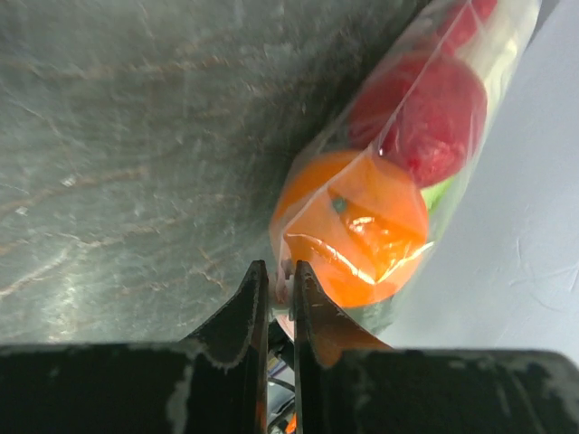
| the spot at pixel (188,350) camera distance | 3.4 cm |
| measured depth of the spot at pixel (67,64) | 13.3 cm |
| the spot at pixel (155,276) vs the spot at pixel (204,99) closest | the spot at pixel (204,99) |
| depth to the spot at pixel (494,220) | 64.7 cm |
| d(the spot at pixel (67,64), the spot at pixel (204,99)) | 6.4 cm |
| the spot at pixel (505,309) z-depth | 64.7 cm |
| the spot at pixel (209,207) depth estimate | 23.8 cm |
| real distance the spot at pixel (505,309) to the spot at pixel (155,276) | 61.2 cm |
